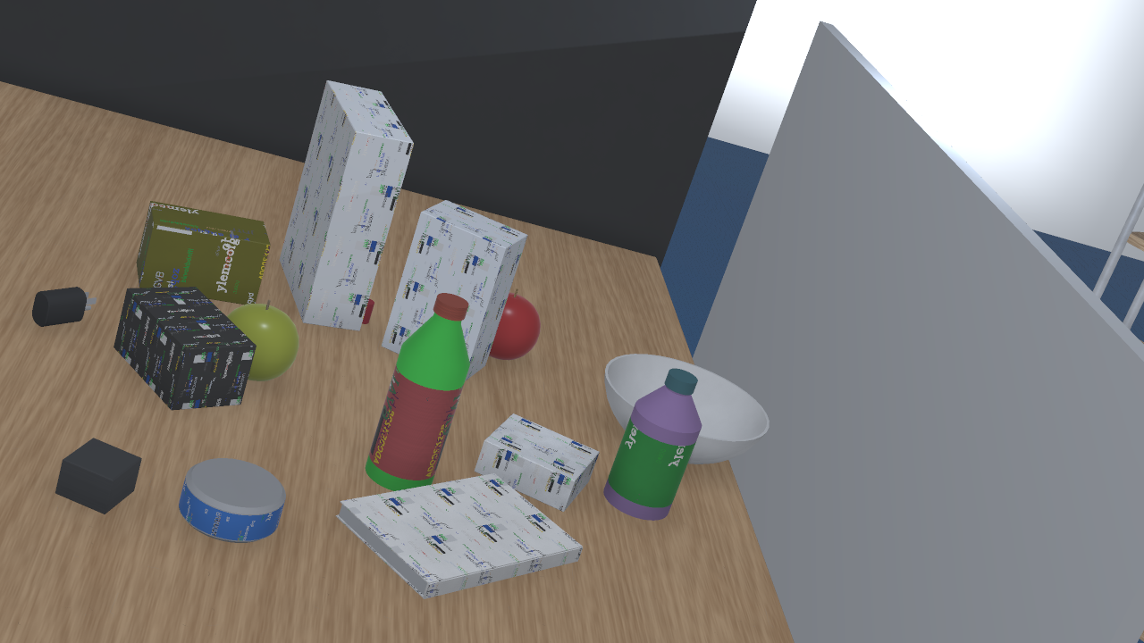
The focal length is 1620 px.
Query: Estimate depth: the bottle located at (x=421, y=400).
Result: I'd estimate 4.8 ft.
Query: So how far is the box located at (x=203, y=253) from the can located at (x=231, y=500)?
Result: My estimate is 1.5 ft.
Query: Kindly provide the distance between the bottle located at (x=421, y=400) and the spot at (x=441, y=338).
Result: It comes to 0.2 ft.
Query: Looking at this photo, what's the depth of the spot at (x=441, y=338)?
Result: About 4.8 ft.
Query: Depth check: which is nearer the camera, the can located at (x=231, y=500) or the box located at (x=203, y=253)?
Result: The can is in front.
Query: How far away does the spot at (x=704, y=201) sit from the point where this was shot?
Result: Estimated at 18.0 ft.
